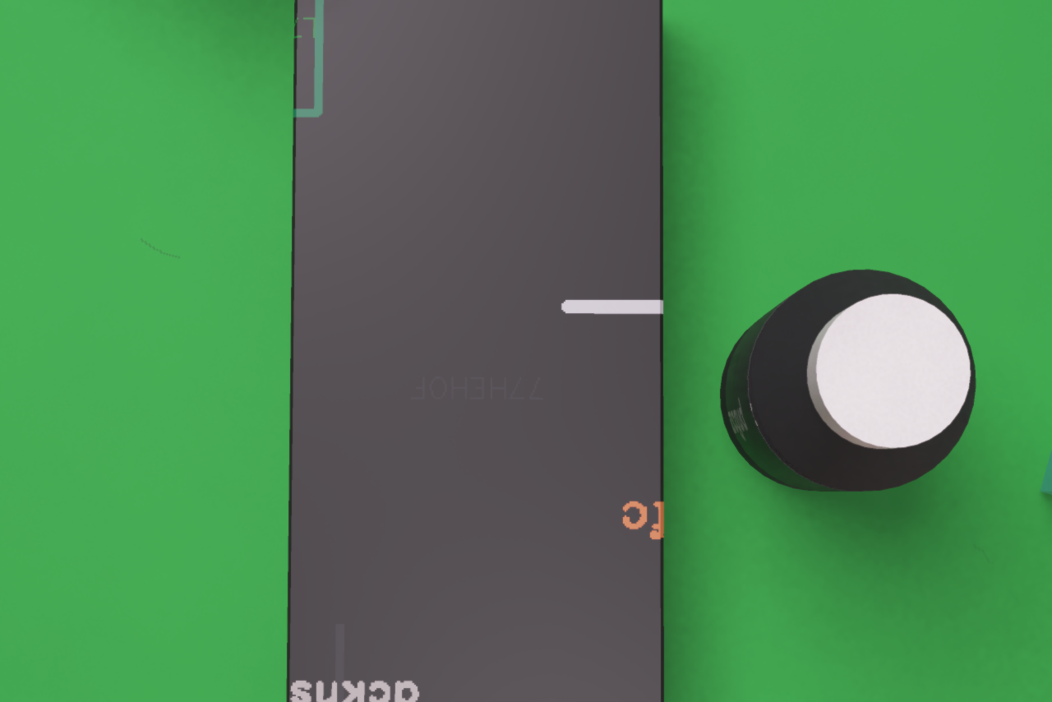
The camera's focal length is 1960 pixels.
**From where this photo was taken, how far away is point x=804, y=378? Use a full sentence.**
The distance between the lens and point x=804, y=378 is 39.7cm.

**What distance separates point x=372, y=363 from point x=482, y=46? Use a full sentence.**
As the crow flies, point x=372, y=363 to point x=482, y=46 is 7.8cm.

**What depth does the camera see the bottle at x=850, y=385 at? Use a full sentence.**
The distance between the camera and the bottle at x=850, y=385 comes out to 38.1cm.

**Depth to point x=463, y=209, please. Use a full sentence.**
Measured from the camera, point x=463, y=209 is 45.3cm away.

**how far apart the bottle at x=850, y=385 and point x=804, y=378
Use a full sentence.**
The distance from the bottle at x=850, y=385 to point x=804, y=378 is 1.7cm.

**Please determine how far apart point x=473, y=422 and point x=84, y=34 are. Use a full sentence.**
Taking depth into account, point x=473, y=422 and point x=84, y=34 are 14.5cm apart.

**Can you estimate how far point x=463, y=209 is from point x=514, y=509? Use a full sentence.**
The distance separating point x=514, y=509 and point x=463, y=209 is roughly 7.0cm.

